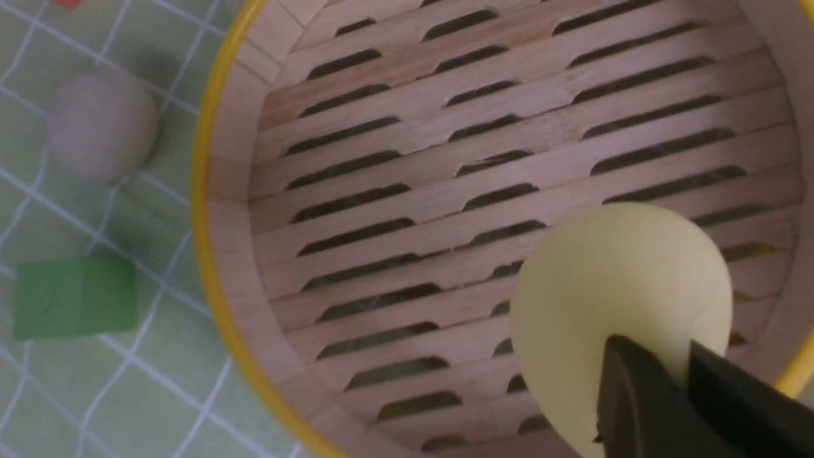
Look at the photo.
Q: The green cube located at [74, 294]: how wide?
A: 3.6 cm
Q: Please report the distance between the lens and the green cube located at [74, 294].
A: 27.4 cm
